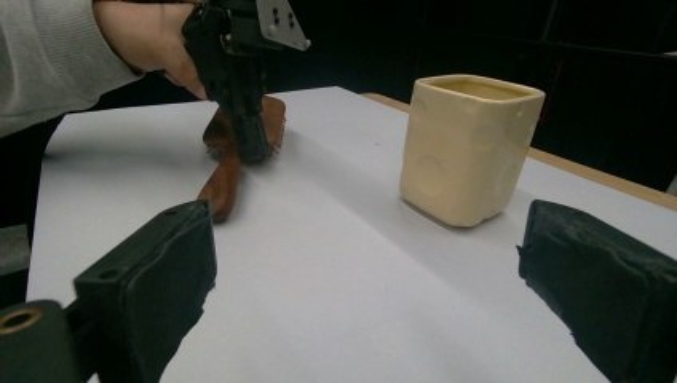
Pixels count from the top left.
<question>Who's farther from the camera here, the cream cup at (468, 147) or the spoon at (227, 174)?</question>
<answer>The spoon.</answer>
<question>Work out how far the spot at pixel (26, 82) is from the camera's viewpoint. Roughly is fine.</question>
<answer>12 inches.</answer>
<question>How far into the scene is the spot at pixel (253, 94), counting from the camera? Roughly is fine.</question>
<answer>13 inches.</answer>
<question>farther from camera: the spot at pixel (166, 158) or the spot at pixel (481, 31)?</question>
<answer>The spot at pixel (481, 31).</answer>
<question>What distance is the spot at pixel (467, 101) from the camera at? Roughly is fine.</question>
<answer>9 inches.</answer>
<question>What's the camera's distance to the spot at pixel (315, 187)? Roughly is fine.</question>
<answer>14 inches.</answer>
<question>How long would a straight line from the cream cup at (468, 147) to the spoon at (227, 174) be? Roughly is fine.</question>
<answer>8 inches.</answer>
